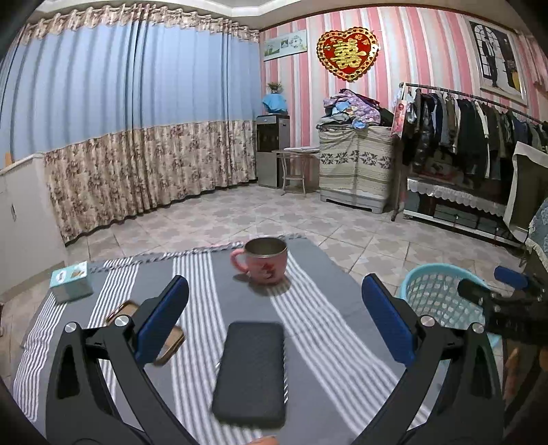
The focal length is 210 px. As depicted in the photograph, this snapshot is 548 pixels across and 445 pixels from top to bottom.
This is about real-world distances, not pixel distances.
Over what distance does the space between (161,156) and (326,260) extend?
2281 millimetres

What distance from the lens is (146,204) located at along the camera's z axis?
2063 millimetres

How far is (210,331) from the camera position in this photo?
27.2 cm

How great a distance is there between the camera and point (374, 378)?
0.181 meters

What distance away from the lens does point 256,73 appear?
8.780 feet

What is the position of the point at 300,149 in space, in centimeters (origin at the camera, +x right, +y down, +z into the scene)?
(33.8, -85.6, 253.5)

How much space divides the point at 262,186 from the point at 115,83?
238.0cm

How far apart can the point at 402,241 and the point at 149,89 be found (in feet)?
9.317

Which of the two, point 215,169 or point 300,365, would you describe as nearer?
point 300,365

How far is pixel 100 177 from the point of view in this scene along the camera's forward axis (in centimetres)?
157.4

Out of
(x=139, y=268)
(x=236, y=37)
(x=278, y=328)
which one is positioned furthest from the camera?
(x=236, y=37)

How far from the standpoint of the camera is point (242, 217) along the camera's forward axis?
1.941 m

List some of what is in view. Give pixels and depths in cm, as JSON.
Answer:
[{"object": "desk", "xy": [325, 329], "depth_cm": 27.3}]

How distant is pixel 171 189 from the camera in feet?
7.585

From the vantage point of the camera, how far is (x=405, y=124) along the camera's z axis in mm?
1494

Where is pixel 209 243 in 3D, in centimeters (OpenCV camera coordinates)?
(-47.0, 19.2, 149.3)

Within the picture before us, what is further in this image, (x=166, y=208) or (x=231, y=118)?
(x=231, y=118)

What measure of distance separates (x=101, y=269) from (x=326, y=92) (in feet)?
9.139
